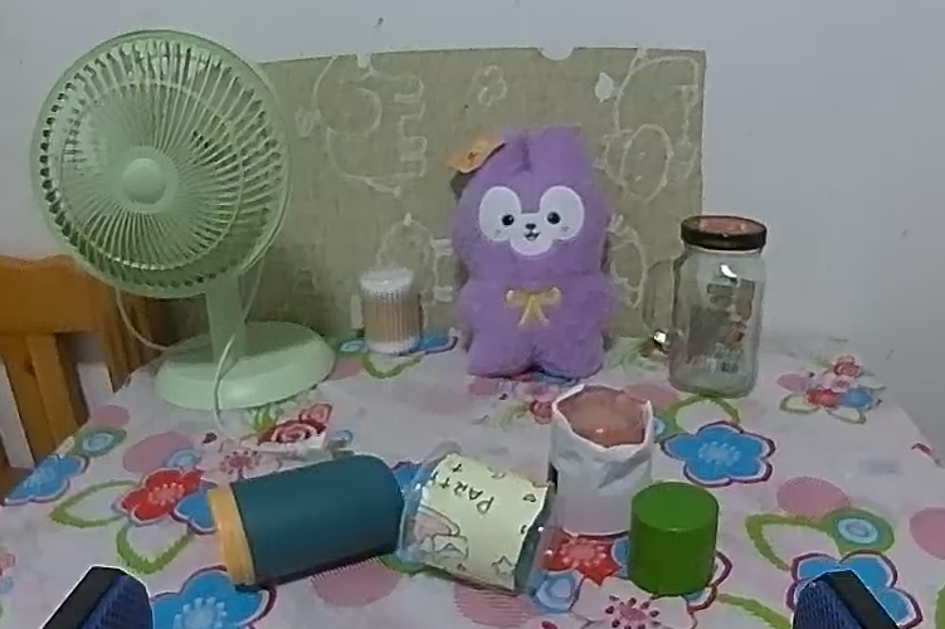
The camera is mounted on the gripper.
[request] Which side edge, left or right, could the green fan reach only after the longer sideways trip?
[reply] right
[request] Is the pixel column number of the green fan lower than that of the image's centre column?
[reply] yes
